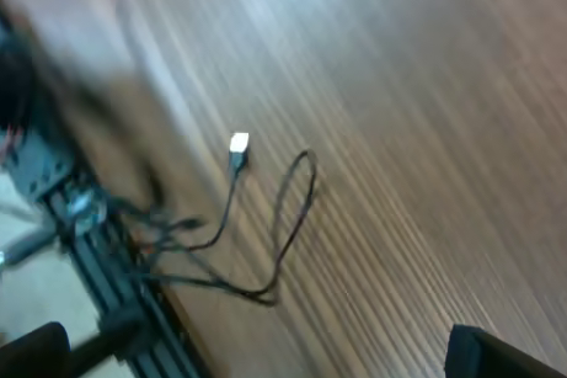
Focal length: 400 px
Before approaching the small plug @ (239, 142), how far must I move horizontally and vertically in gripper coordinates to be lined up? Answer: left 0.9 inches / down 1.1 inches
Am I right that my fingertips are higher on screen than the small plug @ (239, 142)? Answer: no
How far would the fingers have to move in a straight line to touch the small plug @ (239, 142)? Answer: about 10.5 inches
